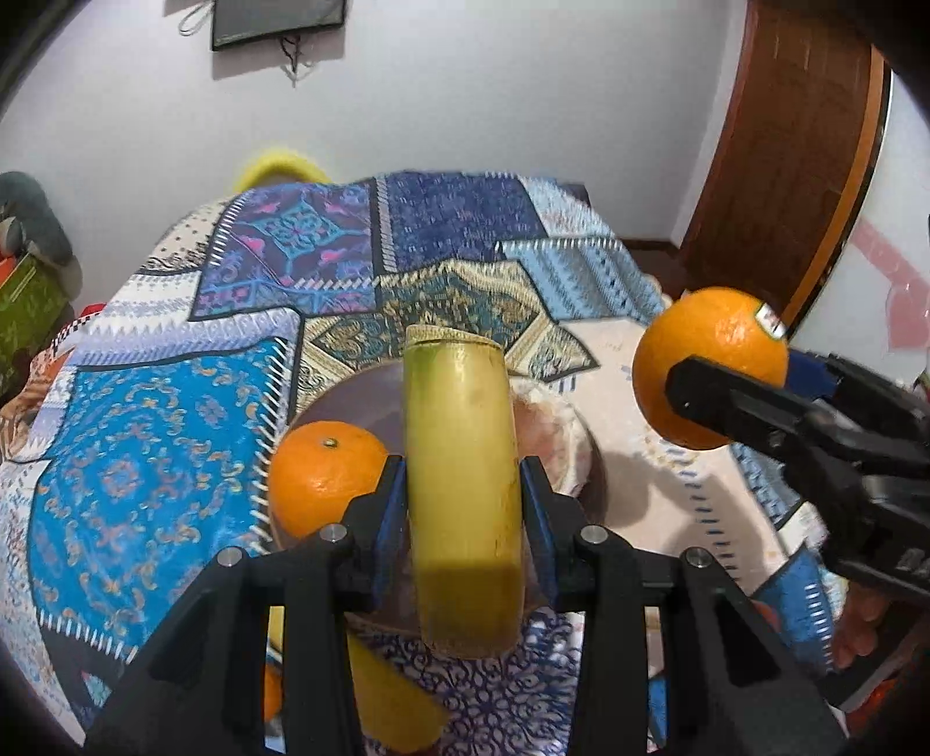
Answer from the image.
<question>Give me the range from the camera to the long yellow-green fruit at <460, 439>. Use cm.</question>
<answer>10 centimetres</answer>
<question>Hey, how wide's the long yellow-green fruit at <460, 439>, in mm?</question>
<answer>33 millimetres</answer>
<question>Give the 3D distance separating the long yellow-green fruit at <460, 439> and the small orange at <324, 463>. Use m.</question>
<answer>0.08 metres</answer>
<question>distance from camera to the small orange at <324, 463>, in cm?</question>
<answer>15 centimetres</answer>
